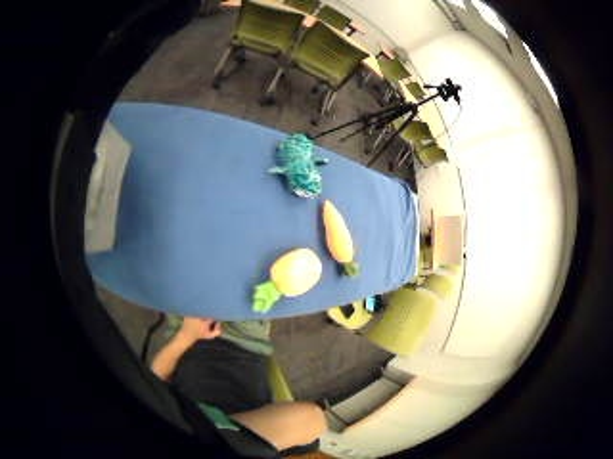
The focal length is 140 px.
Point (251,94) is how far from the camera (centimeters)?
91 cm or so.
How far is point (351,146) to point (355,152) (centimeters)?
I'd say 8 cm.
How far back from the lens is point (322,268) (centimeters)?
Roughly 37 cm from the viewpoint.
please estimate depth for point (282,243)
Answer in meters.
0.32 m from the camera.
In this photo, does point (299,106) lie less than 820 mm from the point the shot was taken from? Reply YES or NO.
NO.
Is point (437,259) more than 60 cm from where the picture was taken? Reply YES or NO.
YES.
